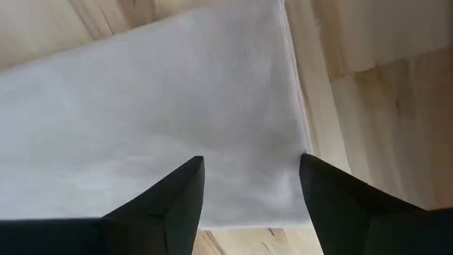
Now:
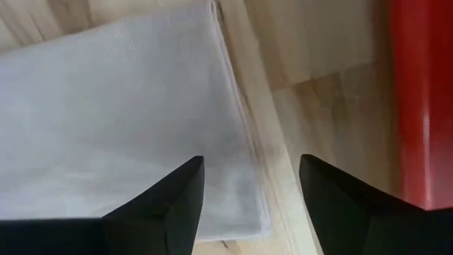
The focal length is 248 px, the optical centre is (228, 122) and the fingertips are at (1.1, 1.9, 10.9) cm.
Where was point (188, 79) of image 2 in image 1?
[249, 69]
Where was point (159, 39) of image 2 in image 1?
[223, 30]
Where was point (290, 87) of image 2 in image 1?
[351, 76]
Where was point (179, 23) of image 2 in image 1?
[244, 12]
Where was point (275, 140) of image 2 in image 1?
[332, 131]
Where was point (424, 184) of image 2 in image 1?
out of view
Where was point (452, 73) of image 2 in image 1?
out of view
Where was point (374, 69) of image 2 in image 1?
[450, 55]
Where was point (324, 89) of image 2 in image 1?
[389, 77]
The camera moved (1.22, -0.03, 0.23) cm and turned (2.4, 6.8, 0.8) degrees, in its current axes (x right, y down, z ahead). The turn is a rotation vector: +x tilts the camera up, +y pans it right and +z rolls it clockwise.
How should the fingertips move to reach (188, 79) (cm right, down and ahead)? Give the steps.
Match in image 1: (249, 69)
Lens distortion: small
With the camera's turn undone = (249, 69) rotated by (-2.4, -6.8, -0.8) degrees = (219, 80)
Disparity in x = 219 - 188 = 31 px
Pixels from centre = 219 - 228 = -9 px
Depth = (focal length · move right - pixels from centre · move ahead) / disparity = (248 · 1.22 - (-9) · 0.23) / 31 = (302.56 - (-2.07)) / 31 = 304.63 / 31 = 9.8 cm
Right of the camera = (x - centre x) · depth / focal length = (188 - 228) · 9.8 / 248 = -1.6 cm
Down from the camera = (y - centre y) · depth / focal length = (79 - 122) · 9.8 / 248 = -1.7 cm
From the fingertips = (right, down, depth) - fingertips = (-1.6, -1.7, 9.8) - (1.1, 1.9, 10.9) = (-2.7, -3.6, -1.1) cm
Would closing now pinch that exact spot? no
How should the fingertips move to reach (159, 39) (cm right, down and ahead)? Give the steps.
Match in image 1: (223, 30)
Lens distortion: small
With the camera's turn undone = (223, 30) rotated by (-2.4, -6.8, -0.8) degrees = (192, 41)
Disparity in x = 192 - 159 = 33 px
Pixels from centre = 192 - 228 = -36 px
Depth = (focal length · move right - pixels from centre · move ahead) / disparity = (248 · 1.22 - (-36) · 0.23) / 33 = (302.56 - (-8.28)) / 33 = 310.84 / 33 = 9.4 cm
Right of the camera = (x - centre x) · depth / focal length = (159 - 228) · 9.4 / 248 = -2.6 cm
Down from the camera = (y - centre y) · depth / focal length = (39 - 122) · 9.4 / 248 = -3.1 cm
From the fingertips = (right, down, depth) - fingertips = (-2.6, -3.1, 9.4) - (1.1, 1.9, 10.9) = (-3.7, -5.0, -1.5) cm
Would closing now pinch that exact spot? no
